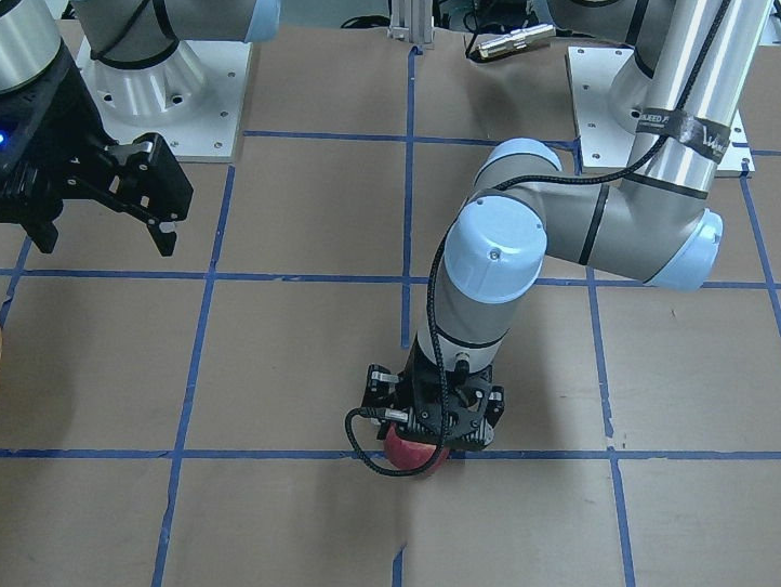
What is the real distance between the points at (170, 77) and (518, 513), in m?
0.748
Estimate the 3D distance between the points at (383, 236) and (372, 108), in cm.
23.5
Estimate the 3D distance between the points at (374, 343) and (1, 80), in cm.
54.9
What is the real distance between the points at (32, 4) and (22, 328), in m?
0.608
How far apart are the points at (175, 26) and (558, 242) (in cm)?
60.5
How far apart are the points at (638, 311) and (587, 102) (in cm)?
36.8
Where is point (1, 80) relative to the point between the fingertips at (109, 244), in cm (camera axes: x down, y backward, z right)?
-6.7, 16.9, 2.1
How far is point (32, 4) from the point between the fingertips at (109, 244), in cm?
20.6
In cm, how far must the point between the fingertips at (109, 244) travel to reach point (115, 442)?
34.3
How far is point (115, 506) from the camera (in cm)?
80.5
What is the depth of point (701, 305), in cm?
97.5
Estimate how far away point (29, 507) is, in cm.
80.1
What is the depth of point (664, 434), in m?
0.879
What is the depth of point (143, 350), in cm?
90.3
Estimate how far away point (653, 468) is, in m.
0.862
